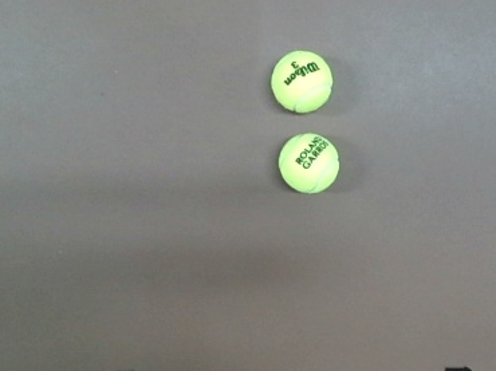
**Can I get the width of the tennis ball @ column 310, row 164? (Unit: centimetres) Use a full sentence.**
Measured across, the tennis ball @ column 310, row 164 comes to 6.6 cm.

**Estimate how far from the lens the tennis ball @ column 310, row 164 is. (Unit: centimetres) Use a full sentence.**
The tennis ball @ column 310, row 164 lies at roughly 57.1 cm from the camera.

